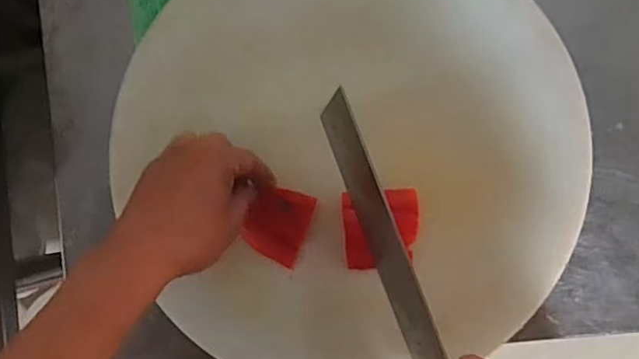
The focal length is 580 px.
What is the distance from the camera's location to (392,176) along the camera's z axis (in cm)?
46.5

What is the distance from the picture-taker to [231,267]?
17.45 inches

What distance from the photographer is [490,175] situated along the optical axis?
45.4cm

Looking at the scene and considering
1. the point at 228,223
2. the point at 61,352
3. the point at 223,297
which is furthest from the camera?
the point at 223,297

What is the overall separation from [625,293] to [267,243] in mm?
287

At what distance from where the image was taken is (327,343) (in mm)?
450

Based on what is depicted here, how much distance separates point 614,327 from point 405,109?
0.786 feet

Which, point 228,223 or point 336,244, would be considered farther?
point 336,244

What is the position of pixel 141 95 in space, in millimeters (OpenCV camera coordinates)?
(-142, -66, 453)

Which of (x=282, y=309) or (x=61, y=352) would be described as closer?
(x=61, y=352)

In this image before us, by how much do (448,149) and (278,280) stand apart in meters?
0.17

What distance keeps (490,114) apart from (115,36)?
31.9cm

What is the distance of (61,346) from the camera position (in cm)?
29.9

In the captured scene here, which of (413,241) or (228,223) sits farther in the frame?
(413,241)

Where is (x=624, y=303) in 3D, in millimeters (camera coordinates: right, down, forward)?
(241, 99, 472)

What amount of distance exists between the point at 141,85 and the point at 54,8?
0.384 ft

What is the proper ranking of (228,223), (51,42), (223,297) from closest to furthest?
(228,223)
(223,297)
(51,42)

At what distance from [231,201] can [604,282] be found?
1.002 feet

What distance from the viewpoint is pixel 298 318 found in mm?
450

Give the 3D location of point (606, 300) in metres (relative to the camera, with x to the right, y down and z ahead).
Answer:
(0.226, 0.097, 0.471)

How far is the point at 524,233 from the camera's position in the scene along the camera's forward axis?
0.45m

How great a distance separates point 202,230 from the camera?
359mm

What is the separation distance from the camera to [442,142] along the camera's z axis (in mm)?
460
